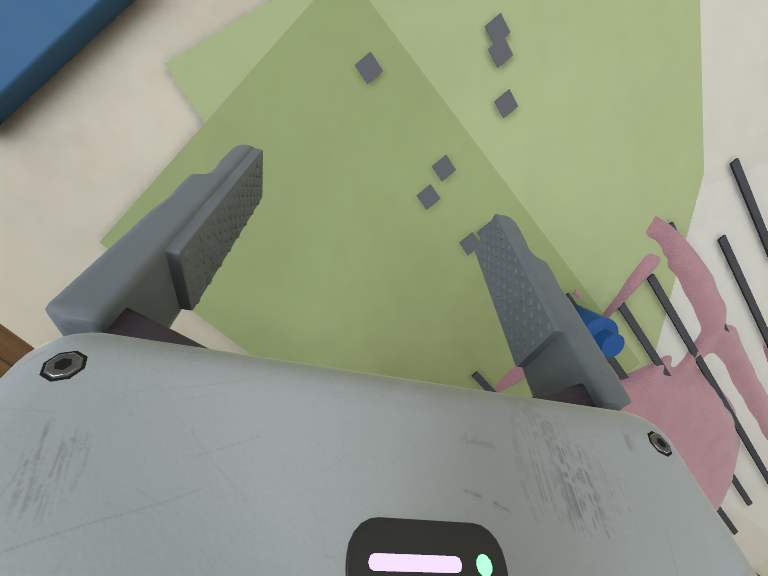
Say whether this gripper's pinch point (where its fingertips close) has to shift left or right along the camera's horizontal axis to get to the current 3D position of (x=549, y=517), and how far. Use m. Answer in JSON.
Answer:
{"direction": "right", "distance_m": 0.024}

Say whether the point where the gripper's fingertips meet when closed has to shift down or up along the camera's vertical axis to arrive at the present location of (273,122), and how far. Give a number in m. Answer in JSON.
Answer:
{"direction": "up", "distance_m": 0.092}

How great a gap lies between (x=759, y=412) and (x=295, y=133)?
26.09 inches

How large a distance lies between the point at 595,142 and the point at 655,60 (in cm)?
8.1

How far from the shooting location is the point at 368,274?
28.5 centimetres

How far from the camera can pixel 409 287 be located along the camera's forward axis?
0.964 feet

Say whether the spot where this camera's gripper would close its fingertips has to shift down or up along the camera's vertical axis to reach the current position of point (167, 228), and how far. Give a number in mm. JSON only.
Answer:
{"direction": "down", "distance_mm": 23}

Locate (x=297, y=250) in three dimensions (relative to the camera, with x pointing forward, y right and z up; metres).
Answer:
(0.270, -0.076, 0.033)

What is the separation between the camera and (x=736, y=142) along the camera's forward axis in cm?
30.2

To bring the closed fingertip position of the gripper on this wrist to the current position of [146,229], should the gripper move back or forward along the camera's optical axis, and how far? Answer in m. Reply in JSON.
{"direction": "back", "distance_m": 0.066}

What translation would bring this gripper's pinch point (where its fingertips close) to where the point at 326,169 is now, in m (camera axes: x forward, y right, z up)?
(0.114, -0.047, 0.061)

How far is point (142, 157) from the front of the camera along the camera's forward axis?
23.9cm

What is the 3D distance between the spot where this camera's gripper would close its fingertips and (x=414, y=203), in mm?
140

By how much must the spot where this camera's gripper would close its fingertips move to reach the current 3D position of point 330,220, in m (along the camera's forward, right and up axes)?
(0.125, -0.045, 0.021)

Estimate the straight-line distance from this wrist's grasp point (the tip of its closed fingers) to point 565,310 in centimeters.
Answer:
8.6

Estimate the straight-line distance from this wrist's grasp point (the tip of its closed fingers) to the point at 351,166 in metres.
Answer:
0.135

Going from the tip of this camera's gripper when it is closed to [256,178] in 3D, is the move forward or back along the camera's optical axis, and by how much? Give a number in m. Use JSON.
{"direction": "back", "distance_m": 0.018}

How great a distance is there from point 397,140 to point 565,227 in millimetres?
184

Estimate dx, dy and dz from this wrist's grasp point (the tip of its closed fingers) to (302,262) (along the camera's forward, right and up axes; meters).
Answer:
(0.132, -0.071, -0.015)

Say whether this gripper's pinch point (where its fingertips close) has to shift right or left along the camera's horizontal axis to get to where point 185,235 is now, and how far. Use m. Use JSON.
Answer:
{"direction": "left", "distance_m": 0.049}
